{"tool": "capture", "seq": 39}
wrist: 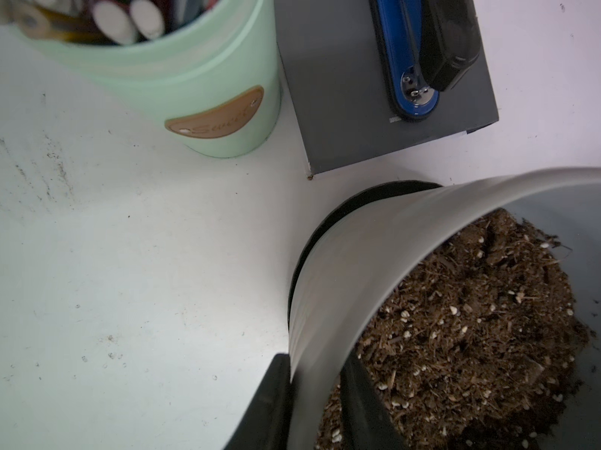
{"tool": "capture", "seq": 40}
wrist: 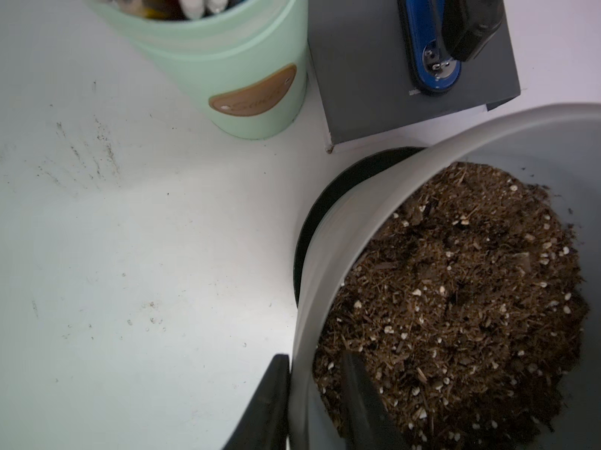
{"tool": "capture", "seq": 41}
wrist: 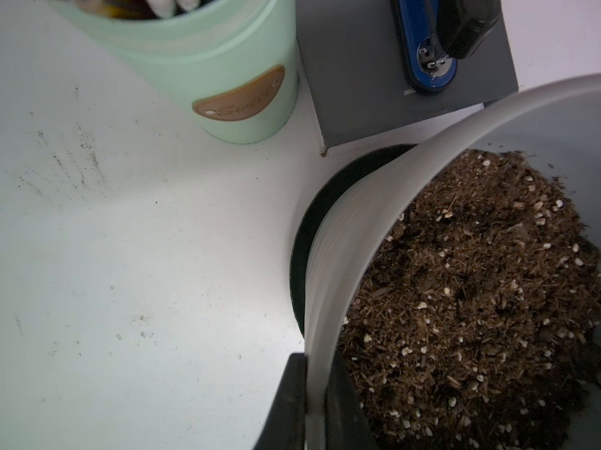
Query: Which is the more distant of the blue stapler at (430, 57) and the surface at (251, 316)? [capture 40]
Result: My answer is the surface at (251, 316).
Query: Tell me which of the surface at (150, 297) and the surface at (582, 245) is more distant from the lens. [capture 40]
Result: The surface at (150, 297).
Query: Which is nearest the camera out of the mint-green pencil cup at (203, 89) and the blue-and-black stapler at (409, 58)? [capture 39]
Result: The mint-green pencil cup is nearer.
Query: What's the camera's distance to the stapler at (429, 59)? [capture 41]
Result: I'd say 0.185 metres.
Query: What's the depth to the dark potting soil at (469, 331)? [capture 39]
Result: That's 0.149 metres.
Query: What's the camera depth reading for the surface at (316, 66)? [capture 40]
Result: It's roughly 0.202 metres from the lens.
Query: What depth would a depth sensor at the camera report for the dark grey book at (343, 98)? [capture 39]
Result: That's 0.196 metres.
